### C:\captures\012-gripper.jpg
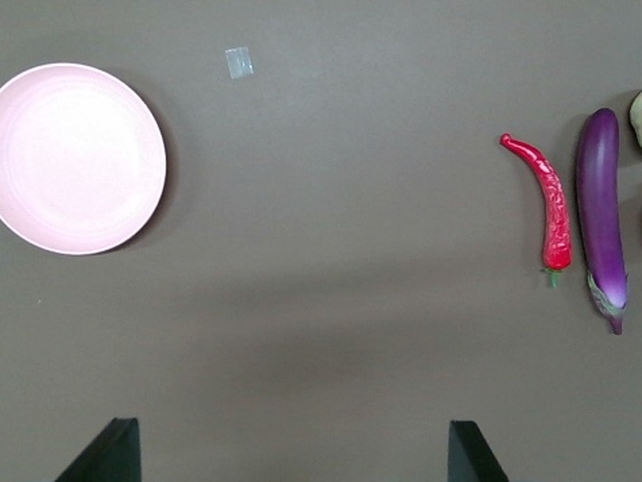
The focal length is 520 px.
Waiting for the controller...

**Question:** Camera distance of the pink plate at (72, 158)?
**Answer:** 56.3cm

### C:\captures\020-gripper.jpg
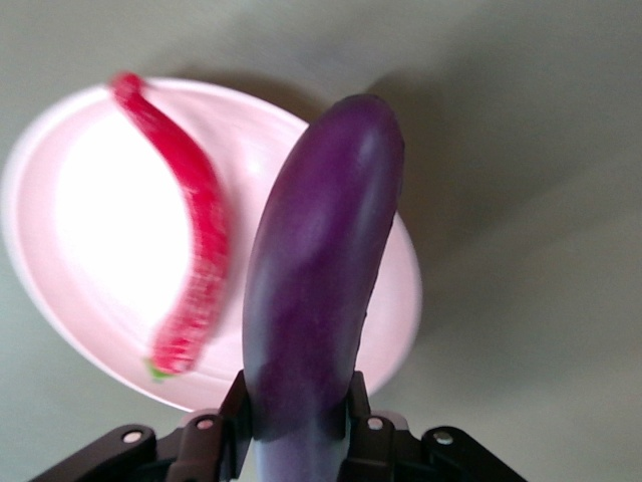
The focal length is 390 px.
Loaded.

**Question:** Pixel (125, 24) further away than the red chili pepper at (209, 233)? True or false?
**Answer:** false

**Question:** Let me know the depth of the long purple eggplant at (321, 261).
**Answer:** 10.0cm

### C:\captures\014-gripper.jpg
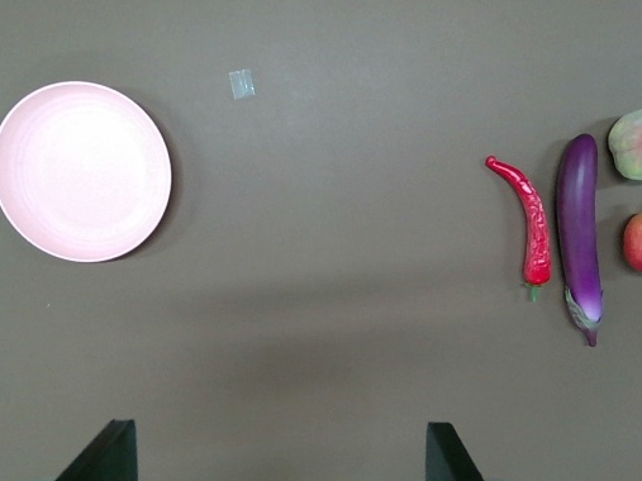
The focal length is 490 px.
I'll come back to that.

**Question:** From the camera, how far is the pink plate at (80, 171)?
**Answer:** 55.4cm

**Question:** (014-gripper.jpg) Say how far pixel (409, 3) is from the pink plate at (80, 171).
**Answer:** 41.6cm

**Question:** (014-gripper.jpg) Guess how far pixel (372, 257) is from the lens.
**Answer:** 58.2cm

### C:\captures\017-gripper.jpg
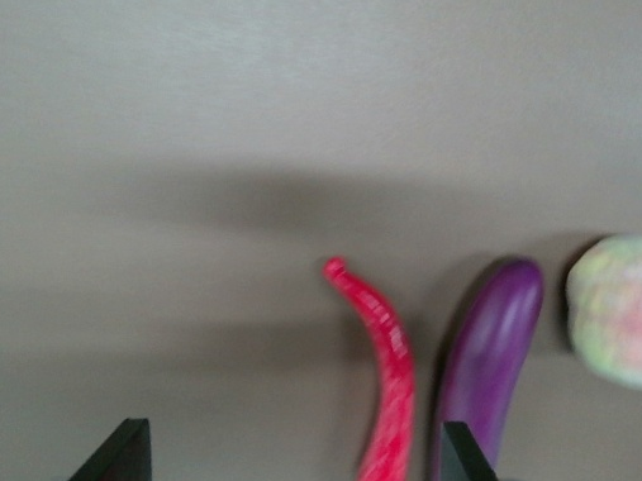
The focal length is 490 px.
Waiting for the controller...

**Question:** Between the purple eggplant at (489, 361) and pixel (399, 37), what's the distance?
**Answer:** 17.6cm

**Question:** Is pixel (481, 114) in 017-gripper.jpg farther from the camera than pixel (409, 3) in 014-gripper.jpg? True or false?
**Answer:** false

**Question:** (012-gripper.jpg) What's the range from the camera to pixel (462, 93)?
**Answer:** 55.6cm

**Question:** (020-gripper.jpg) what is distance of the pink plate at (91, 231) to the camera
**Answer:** 19.8cm

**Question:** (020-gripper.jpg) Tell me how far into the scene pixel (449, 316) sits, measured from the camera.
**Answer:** 20.2cm

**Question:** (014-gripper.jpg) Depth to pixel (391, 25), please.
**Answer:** 54.8cm

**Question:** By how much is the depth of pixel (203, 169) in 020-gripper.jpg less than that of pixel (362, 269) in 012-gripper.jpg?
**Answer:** 41.9cm

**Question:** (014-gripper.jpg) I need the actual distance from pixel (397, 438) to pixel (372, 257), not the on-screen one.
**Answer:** 23.3cm

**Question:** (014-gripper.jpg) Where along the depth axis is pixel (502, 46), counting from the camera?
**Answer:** 55.4cm

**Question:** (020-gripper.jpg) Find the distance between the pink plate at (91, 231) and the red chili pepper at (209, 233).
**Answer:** 6.8cm

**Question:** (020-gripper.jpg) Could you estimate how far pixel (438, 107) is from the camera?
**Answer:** 15.0cm

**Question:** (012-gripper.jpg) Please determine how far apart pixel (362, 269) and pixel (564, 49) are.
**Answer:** 32.1cm

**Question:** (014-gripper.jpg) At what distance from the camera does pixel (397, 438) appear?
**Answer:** 61.2cm

